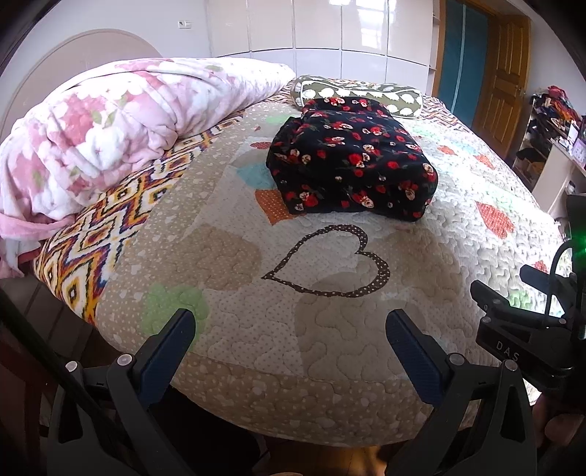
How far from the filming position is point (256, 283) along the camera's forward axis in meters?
0.225

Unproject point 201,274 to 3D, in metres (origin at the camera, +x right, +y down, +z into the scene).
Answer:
(-0.098, 0.031, 0.232)

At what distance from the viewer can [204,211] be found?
311mm

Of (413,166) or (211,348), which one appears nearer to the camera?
(211,348)

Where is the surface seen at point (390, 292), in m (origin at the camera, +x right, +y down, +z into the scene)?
(0.101, 0.048, 0.210)

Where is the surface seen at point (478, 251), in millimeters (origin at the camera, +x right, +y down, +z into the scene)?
(266, 8, 237)

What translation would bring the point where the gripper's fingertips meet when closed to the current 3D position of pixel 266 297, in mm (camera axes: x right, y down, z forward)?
(-23, 15, 84)

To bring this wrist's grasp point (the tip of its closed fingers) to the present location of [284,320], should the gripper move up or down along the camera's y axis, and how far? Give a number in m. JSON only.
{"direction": "down", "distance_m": 0.033}

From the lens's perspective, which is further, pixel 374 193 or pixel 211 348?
pixel 374 193

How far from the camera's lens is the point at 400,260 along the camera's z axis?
238 millimetres

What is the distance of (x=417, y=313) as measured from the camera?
190 mm

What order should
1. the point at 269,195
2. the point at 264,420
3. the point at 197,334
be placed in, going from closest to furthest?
1. the point at 264,420
2. the point at 197,334
3. the point at 269,195

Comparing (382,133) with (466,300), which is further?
(382,133)

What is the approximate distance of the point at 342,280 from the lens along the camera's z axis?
0.737ft

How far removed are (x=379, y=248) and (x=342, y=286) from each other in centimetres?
7.1

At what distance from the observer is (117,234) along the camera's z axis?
29.9 cm

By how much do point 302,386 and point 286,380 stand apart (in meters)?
0.015

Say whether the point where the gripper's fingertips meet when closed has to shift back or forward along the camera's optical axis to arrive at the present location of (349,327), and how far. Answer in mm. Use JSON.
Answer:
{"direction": "forward", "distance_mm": 59}

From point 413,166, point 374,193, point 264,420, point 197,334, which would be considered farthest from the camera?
point 374,193

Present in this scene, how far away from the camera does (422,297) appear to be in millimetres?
201

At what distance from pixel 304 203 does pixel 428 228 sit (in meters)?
0.177

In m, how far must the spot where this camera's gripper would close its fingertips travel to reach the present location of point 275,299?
0.085

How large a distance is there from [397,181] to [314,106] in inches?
9.32

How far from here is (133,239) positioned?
0.908ft

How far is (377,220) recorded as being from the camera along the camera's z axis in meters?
0.284

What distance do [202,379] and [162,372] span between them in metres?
0.125

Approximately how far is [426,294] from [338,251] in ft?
0.366
